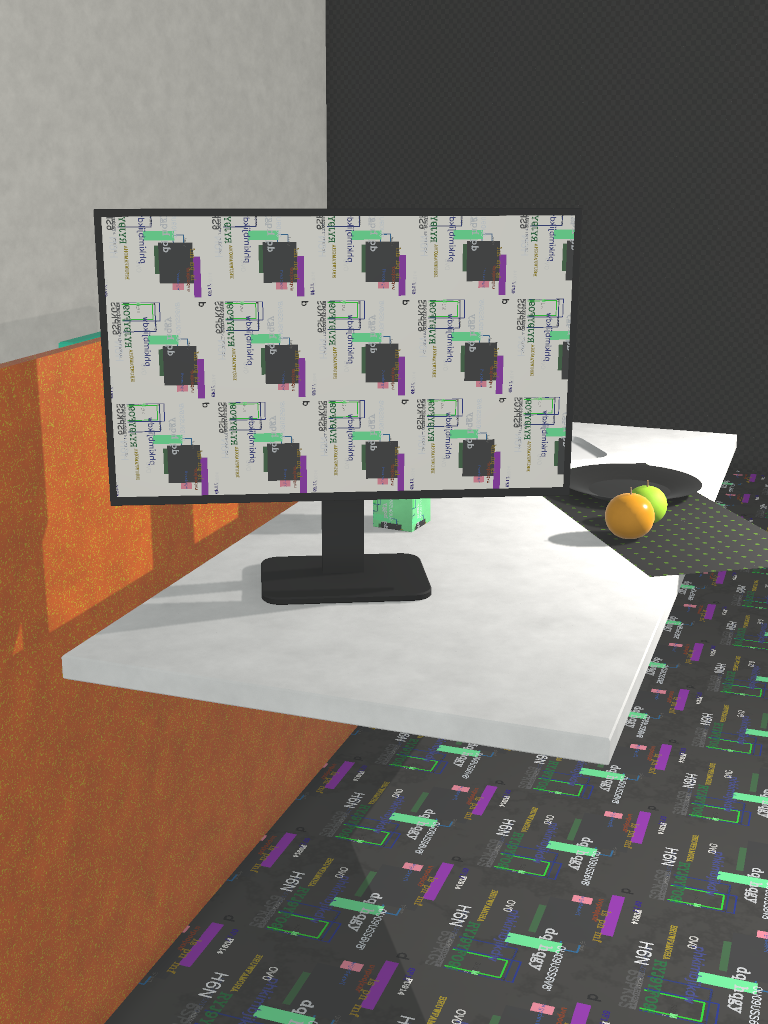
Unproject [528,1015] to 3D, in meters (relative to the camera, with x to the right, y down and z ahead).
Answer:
(0.217, 0.758, 1.953)

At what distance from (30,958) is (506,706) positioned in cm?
80.3

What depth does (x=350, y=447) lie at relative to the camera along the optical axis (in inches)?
66.06

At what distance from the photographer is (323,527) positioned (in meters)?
1.715

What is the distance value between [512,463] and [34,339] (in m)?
3.108

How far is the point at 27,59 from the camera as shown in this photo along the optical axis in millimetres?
4239

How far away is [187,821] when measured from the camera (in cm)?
213.2

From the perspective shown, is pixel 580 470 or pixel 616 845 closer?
pixel 580 470

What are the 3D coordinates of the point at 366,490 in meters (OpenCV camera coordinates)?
(-0.023, -0.028, 1.696)

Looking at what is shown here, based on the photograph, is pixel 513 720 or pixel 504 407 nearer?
pixel 513 720

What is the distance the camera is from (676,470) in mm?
2229

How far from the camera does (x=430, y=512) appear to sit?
6.556 feet

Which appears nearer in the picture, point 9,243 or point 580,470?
point 580,470

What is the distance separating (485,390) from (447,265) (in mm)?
168

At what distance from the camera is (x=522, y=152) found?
5266mm

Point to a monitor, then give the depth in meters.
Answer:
[337, 367], 1.647 meters

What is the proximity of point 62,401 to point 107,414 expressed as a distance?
0.075 meters

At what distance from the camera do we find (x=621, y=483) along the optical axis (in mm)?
2205
